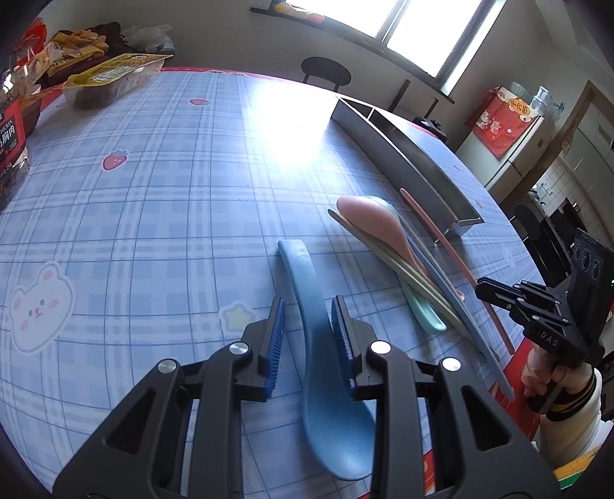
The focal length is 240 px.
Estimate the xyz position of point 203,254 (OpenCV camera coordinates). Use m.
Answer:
(-0.063, 0.005, 0.134)

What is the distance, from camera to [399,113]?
4.539 ft

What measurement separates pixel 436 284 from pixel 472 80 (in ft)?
6.767

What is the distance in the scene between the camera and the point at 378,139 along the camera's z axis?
0.920 ft

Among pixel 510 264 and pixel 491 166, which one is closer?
pixel 510 264

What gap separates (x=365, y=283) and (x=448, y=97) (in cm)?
191.7

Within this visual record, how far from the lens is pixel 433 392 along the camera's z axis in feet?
0.203

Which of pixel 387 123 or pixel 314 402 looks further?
pixel 387 123

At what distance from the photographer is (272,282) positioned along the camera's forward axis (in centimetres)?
14.1

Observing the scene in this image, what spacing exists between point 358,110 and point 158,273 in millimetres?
402

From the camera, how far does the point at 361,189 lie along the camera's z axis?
0.797 feet

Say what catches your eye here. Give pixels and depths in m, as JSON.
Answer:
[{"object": "blue spoon", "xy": [326, 353], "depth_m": 0.114}]

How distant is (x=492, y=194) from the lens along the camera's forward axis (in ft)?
4.798

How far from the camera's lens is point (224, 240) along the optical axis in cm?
14.6

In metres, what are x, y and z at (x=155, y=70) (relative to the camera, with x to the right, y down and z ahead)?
(-0.257, -0.299, 0.252)

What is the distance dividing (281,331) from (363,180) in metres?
0.208

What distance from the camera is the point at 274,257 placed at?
152 millimetres

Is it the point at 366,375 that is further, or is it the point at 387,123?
the point at 387,123
